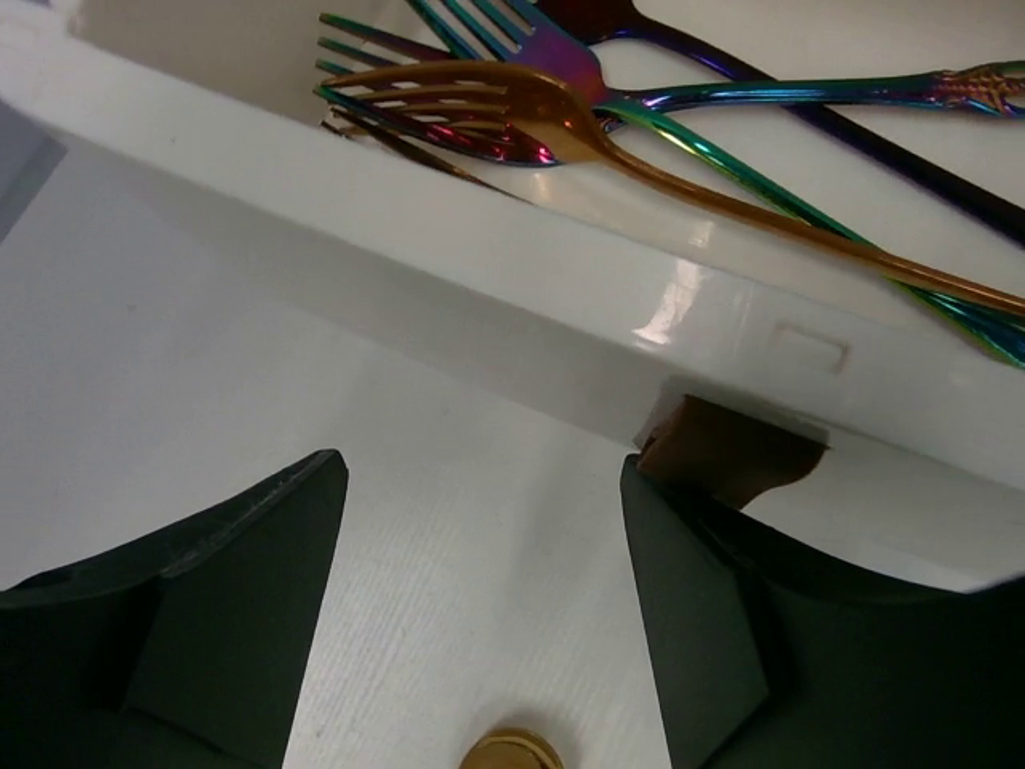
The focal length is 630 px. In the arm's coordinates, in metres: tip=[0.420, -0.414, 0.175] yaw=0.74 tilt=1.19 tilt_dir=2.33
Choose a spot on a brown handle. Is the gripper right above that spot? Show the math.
Brown handle: pixel (729, 452)
Where the gripper would land: (508, 527)
Offset right in the picture ≈ 0.044 m
Offset up in the picture ≈ -0.007 m, ignoring height (the point only appears above the landing spot because of the viewpoint)
Picture right, in the arm's axes = (cos(yaw), sin(yaw)) = (cos(0.74), sin(0.74)) = (0.738, 0.674)
Picture up, in the arm's axes = (-sin(yaw), cos(yaw)) = (-0.674, 0.738)
Move = offset right * picture right + offset up * picture up = 0.044 * (0.738, 0.674) + (-0.007) * (-0.674, 0.738) = (0.037, 0.024) m
New position = tip + move = (0.420, -0.414) + (0.037, 0.024) = (0.457, -0.390) m
Distance to move = sqrt(0.037^2 + 0.024^2) = 0.044 m
Lined up (within 0.02 m)? 0.044 >= 0.02, so no
